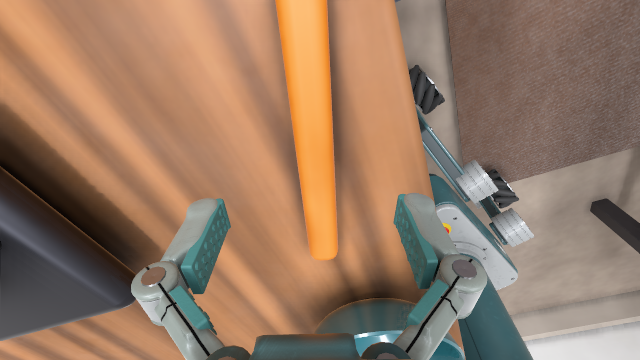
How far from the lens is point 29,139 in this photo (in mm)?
168

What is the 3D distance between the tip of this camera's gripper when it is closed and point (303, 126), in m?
0.048

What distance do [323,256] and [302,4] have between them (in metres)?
0.157

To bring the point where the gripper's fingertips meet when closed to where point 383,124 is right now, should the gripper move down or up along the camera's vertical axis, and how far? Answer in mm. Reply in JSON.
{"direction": "up", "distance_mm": 45}

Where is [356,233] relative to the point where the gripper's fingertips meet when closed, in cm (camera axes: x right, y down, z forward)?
(3.2, 2.9, 10.0)

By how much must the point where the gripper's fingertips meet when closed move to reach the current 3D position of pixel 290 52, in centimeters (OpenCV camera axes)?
(-1.0, -6.9, 0.7)

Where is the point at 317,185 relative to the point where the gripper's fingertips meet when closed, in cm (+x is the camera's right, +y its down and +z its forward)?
(0.2, -0.9, 4.9)

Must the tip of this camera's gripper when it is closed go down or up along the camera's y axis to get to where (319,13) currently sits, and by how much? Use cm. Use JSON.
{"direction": "up", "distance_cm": 8.1}

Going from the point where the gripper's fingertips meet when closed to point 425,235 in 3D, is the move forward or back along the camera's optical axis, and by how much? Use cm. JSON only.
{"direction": "back", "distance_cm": 2.5}

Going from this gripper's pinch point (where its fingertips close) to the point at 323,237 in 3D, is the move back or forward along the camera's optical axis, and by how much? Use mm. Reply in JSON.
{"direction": "forward", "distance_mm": 76}

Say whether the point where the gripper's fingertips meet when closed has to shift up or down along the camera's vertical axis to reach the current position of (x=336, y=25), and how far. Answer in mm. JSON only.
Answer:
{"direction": "up", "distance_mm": 86}

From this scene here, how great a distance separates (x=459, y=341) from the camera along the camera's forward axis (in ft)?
1.076

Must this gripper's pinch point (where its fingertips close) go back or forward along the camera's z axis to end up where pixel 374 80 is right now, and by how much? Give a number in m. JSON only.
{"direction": "forward", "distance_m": 0.031}

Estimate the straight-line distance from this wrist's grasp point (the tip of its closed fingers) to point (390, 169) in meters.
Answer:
0.084

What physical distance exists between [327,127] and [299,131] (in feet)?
0.049

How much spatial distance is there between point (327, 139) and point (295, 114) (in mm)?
22

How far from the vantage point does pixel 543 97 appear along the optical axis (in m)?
0.923

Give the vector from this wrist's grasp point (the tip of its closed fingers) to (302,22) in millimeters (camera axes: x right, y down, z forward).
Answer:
(-4, -78, -1)

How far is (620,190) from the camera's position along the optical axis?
1.184m

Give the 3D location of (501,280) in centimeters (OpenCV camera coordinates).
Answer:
(48.0, 26.6, 75.0)
